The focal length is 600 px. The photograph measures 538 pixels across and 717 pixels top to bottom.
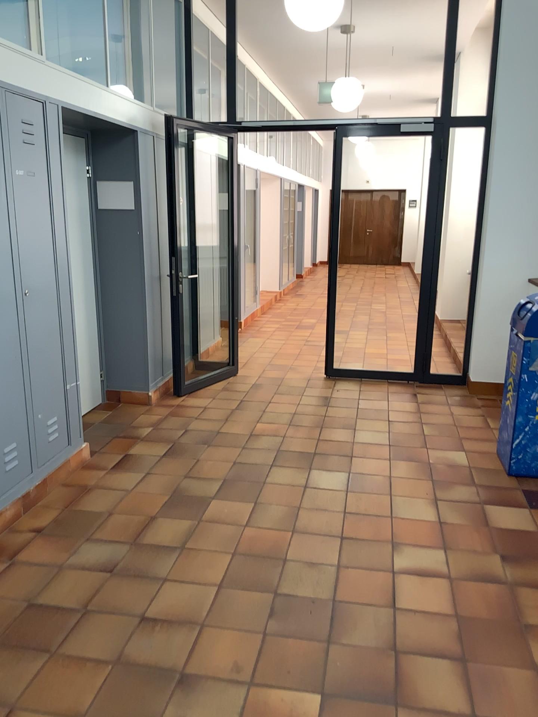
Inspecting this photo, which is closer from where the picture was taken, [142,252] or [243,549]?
[243,549]

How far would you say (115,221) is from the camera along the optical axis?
4703 millimetres

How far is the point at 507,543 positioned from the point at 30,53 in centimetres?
345

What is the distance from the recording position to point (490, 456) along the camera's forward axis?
3.96 m

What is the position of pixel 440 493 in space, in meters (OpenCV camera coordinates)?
(1.00, 0.83, 3.46)

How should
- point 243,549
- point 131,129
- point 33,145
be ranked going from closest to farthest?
point 243,549, point 33,145, point 131,129

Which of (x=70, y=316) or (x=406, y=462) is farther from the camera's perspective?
(x=406, y=462)

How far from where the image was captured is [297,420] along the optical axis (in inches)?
183

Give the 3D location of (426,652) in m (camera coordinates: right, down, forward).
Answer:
(0.59, 1.12, 2.21)

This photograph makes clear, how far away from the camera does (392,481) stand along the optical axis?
360 cm

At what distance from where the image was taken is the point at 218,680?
208cm

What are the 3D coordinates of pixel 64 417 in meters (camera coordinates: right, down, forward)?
(-1.22, 0.40, 3.59)

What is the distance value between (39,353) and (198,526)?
1.27m

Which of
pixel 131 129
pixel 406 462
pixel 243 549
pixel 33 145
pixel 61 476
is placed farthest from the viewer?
pixel 131 129

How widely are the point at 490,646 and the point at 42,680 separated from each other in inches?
64.3

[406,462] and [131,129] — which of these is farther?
[131,129]

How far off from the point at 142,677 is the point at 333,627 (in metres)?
0.74

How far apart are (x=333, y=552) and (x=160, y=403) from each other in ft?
8.19

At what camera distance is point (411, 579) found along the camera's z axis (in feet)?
8.68

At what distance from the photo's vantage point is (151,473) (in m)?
3.70

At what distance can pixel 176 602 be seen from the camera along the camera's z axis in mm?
2486

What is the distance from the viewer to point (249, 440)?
4.26 m

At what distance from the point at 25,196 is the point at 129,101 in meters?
1.58
